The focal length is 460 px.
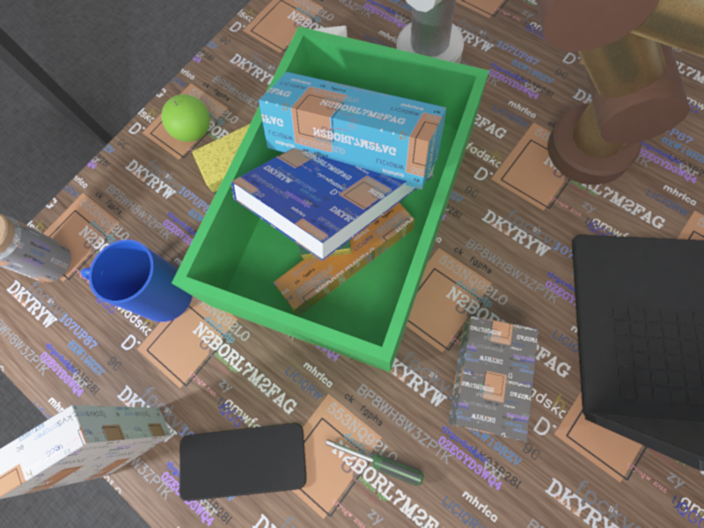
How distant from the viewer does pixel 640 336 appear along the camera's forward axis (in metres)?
0.57

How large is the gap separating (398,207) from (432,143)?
123 millimetres

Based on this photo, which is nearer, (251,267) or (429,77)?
(429,77)

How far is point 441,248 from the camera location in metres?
0.64

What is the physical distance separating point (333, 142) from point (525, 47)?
399mm

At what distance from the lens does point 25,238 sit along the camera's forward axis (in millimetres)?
589

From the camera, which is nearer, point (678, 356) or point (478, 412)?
point (478, 412)

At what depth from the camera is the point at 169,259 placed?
66.5 centimetres

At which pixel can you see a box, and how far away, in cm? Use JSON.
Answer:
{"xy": [495, 378], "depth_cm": 50.8}

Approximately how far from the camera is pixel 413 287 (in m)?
0.50

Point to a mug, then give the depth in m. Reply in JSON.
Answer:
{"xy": [128, 276], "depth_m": 0.616}

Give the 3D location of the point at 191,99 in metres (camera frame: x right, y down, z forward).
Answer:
(-0.236, -0.242, 0.679)

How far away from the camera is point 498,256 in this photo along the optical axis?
625 mm

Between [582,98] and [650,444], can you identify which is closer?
[650,444]

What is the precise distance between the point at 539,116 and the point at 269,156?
1.315 feet

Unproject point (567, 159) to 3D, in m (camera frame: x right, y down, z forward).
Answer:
(0.290, -0.141, 0.624)

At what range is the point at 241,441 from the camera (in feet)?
1.88

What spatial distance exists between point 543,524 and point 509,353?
199mm

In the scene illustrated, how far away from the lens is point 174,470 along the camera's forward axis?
0.58 m
